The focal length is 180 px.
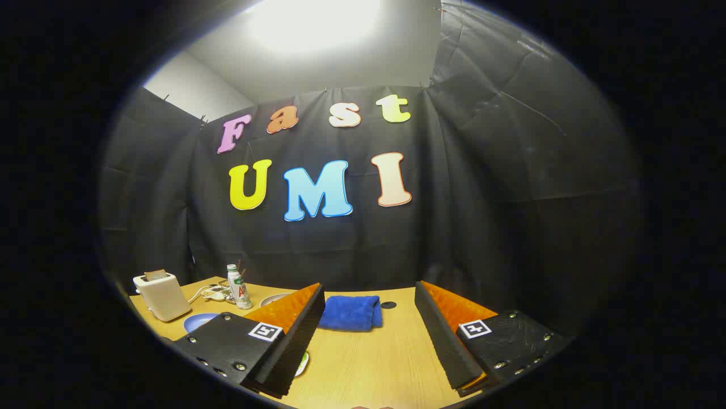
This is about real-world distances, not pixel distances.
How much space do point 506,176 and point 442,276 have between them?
1.846 ft

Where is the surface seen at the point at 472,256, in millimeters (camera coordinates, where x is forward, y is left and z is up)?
(633, -427, -229)

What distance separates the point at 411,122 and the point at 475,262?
84.9 cm

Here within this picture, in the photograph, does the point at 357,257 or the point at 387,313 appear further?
the point at 357,257

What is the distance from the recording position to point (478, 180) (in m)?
0.650

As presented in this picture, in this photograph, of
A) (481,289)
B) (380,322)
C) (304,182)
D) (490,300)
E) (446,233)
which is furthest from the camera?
(304,182)

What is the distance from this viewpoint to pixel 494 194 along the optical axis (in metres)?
0.577

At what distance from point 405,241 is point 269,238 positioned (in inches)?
26.18

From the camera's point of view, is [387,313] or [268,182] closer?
[387,313]

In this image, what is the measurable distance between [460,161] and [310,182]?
714 millimetres

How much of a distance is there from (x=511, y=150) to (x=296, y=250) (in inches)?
40.64

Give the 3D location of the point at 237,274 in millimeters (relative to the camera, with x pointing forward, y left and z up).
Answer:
(483, 467, -275)

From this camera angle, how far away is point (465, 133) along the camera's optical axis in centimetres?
67.6

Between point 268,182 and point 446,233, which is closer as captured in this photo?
point 446,233

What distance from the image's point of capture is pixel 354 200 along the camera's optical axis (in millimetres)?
821

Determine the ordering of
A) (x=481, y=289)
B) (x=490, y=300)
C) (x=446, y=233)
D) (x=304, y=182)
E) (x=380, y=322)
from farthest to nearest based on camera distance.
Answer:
(x=304, y=182), (x=446, y=233), (x=481, y=289), (x=490, y=300), (x=380, y=322)

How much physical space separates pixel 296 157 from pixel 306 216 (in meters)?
0.364

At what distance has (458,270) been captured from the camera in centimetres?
69.4

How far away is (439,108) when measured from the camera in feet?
2.702

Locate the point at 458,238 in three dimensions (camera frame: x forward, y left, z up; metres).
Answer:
(0.717, -0.390, -0.156)

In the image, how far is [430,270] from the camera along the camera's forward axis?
0.771 m

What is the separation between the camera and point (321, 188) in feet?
2.744

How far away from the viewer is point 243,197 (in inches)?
33.61
